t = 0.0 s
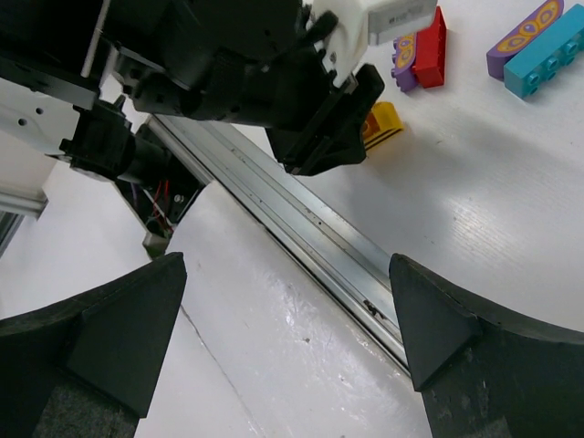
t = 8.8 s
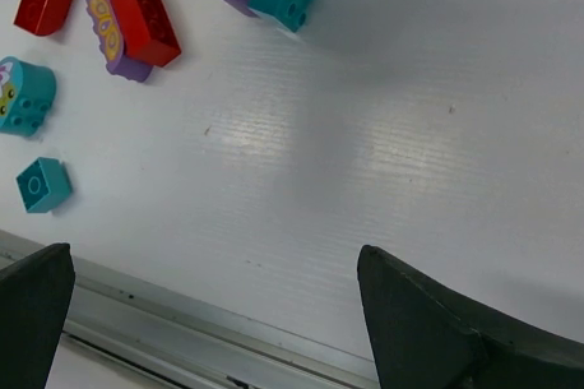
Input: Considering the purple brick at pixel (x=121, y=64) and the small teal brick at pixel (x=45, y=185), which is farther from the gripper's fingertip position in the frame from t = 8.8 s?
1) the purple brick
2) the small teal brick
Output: 2
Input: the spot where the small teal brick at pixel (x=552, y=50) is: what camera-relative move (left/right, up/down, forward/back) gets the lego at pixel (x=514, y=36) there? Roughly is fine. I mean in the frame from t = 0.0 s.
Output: 2 cm right / 2 cm down / 2 cm back
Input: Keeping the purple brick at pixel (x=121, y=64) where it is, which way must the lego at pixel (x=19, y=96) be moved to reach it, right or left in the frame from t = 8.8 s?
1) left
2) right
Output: 2
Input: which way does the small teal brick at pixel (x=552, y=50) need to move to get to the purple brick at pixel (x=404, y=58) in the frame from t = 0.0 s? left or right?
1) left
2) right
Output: 1
